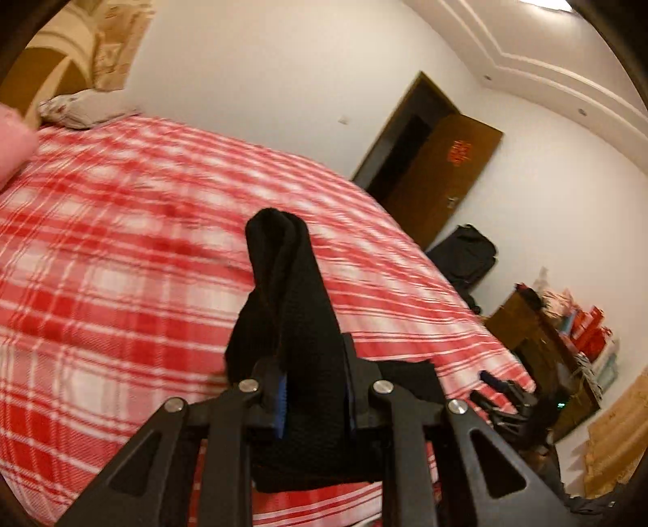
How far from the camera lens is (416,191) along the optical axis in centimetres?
279.0

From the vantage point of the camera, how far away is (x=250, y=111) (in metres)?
1.755

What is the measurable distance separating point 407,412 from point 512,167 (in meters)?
2.938

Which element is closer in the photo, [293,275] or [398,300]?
[293,275]

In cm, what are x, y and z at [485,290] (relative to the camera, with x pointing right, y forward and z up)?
(167.1, 203.5, -13.7)

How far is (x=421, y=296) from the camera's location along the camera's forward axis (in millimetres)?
718

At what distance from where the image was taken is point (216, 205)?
1.731 ft

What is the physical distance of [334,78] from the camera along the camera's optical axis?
175.9cm

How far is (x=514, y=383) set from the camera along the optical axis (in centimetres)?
27.3

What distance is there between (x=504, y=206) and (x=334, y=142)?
1.879 meters

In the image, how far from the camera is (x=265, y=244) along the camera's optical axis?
0.143 meters

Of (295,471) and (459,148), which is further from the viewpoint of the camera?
(459,148)

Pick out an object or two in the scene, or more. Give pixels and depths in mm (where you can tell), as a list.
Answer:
- black bag [466, 256]: 2149 mm
- pink blanket [12, 150]
- pants [292, 308]: 112 mm

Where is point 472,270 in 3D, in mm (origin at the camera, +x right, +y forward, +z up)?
(1500, 2043, 53)

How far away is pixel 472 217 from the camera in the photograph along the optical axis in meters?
2.254

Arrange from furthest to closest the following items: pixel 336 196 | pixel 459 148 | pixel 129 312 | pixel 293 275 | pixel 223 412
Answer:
pixel 459 148
pixel 336 196
pixel 129 312
pixel 293 275
pixel 223 412

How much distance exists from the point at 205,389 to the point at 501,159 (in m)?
3.056

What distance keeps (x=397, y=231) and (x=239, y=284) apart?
97.9 centimetres
